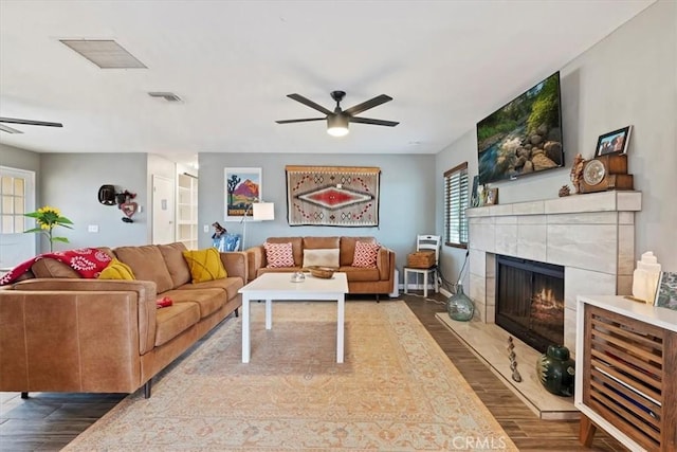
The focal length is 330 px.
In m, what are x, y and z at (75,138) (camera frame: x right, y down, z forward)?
(-3.96, -1.32, 5.00)

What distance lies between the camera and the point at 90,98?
3.42 meters

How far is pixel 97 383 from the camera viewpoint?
2057 millimetres

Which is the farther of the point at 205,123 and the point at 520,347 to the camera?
the point at 205,123

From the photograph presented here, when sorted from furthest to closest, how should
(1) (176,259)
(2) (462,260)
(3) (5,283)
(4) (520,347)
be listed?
(2) (462,260) > (1) (176,259) > (4) (520,347) > (3) (5,283)

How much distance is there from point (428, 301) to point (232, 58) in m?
4.06

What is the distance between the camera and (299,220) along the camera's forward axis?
596 centimetres

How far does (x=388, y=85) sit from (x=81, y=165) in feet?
19.7

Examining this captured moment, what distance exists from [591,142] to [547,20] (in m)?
0.90

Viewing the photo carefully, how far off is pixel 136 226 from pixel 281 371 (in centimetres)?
498

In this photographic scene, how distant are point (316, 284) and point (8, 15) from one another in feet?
9.24

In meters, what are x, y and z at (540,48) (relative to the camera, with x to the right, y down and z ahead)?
(1.45, -1.28, 2.38)

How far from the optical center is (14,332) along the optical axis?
2.05m

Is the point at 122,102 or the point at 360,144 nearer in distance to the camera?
the point at 122,102

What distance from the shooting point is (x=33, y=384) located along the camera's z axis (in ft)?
6.78

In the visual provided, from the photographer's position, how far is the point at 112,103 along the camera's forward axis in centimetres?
355

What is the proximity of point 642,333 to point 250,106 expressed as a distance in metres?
3.61

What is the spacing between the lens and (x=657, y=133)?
186cm

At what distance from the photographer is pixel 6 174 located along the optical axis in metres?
5.47

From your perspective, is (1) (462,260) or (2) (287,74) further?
(1) (462,260)

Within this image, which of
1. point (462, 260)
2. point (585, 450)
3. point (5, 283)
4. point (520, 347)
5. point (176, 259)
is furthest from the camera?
point (462, 260)

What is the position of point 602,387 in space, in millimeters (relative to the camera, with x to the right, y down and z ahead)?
(1332, 817, 1675)

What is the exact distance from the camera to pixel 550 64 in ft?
8.59
